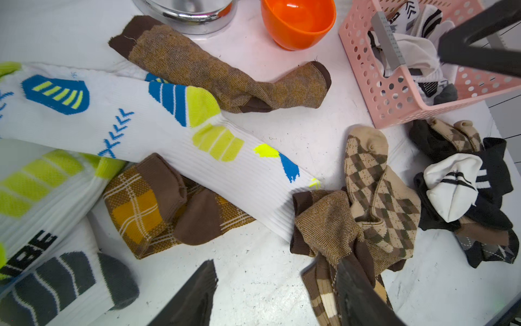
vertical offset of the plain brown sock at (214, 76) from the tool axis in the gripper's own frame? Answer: Up: 0.076 m.
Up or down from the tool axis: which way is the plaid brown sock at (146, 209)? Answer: Down.
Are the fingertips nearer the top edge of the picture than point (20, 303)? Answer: Yes.
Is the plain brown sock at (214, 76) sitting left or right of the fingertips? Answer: Left.
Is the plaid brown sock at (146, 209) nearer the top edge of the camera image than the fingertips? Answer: Yes.
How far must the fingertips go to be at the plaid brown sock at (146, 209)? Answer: Around 0.137 m.
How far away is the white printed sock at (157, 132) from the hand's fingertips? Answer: Around 0.172 m.
